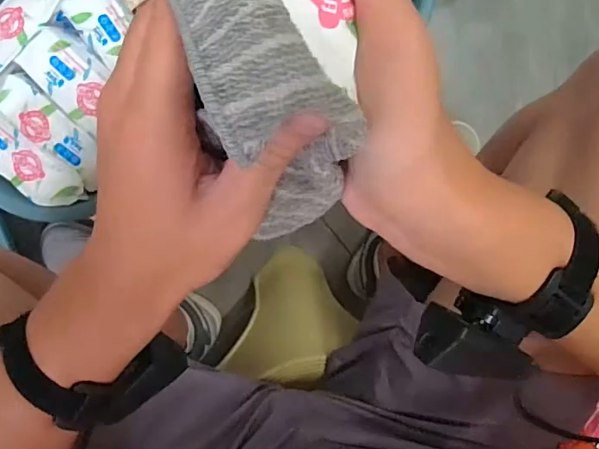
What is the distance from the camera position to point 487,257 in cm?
22.0

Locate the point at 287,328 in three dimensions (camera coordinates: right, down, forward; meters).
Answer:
(-0.013, 0.121, 0.613)

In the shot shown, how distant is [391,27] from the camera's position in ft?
0.576

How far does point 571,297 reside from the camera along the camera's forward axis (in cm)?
22.8

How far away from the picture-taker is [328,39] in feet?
0.565

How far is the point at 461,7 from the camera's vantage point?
71.5 cm

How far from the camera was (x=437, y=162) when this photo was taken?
0.195 m

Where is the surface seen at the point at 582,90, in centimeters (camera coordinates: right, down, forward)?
(19.3, -8.8, 31.6)

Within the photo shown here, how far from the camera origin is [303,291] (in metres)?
0.656

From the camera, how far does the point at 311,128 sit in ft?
0.574

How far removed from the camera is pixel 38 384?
234mm
